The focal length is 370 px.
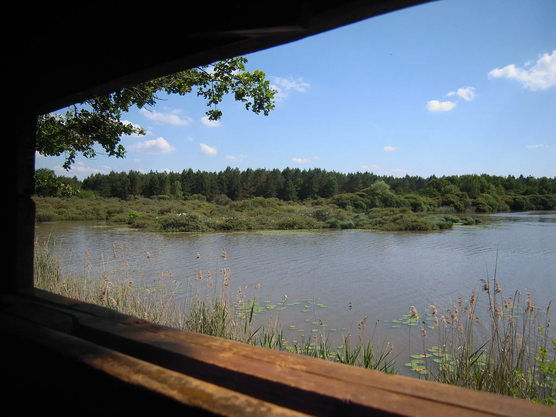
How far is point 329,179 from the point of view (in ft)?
159

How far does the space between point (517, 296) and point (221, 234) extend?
13570 mm

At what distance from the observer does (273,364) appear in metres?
0.94

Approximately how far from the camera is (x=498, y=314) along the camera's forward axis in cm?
366

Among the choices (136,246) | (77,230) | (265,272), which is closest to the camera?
(265,272)

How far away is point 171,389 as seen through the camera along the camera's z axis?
778 mm

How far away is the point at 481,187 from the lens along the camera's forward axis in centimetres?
4091

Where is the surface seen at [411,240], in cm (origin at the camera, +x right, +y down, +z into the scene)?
(555, 134, 1555)

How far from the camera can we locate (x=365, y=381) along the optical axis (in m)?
0.84

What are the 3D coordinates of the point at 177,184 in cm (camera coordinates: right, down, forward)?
(-1135, -273, 4203)

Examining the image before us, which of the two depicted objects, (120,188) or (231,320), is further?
(120,188)

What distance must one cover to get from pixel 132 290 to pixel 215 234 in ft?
43.2

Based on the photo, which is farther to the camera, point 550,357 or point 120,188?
point 120,188

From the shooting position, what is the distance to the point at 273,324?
17.1 ft

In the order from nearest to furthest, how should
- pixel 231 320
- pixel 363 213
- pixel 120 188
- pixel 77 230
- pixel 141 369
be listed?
1. pixel 141 369
2. pixel 231 320
3. pixel 77 230
4. pixel 363 213
5. pixel 120 188

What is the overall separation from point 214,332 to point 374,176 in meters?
55.9

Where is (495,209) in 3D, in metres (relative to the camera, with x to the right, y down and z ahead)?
(19.58, 0.09, 33.66)

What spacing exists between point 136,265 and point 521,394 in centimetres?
856

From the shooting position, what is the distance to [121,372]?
2.82ft

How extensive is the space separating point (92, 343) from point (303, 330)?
175 inches

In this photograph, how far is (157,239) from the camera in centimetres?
1566

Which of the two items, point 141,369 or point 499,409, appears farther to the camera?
point 141,369

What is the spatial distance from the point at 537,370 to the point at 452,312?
4.27 ft
